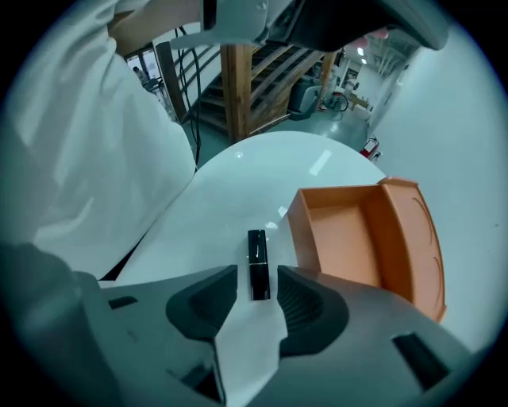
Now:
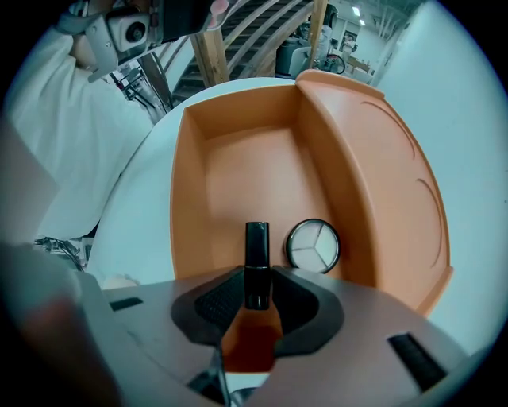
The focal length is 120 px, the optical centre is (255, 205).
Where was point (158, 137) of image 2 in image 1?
[216, 181]
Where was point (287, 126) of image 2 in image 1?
[356, 207]
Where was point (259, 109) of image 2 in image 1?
[348, 196]
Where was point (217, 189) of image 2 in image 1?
hidden
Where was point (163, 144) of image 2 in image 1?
[226, 195]
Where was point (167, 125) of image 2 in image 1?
[227, 170]
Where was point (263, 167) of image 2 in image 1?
[345, 247]
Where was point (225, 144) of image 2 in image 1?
[313, 220]
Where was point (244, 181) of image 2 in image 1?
[333, 261]
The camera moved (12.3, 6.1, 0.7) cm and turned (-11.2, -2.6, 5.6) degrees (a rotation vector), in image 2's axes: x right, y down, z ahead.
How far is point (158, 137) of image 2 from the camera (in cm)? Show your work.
In image 1: (216, 181)
Lens distortion: too large to triangulate
Depth by eye: about 17.2 cm
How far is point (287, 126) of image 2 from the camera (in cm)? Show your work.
In image 1: (356, 207)
Lens distortion: too large to triangulate
Depth by eye: about 14.0 cm
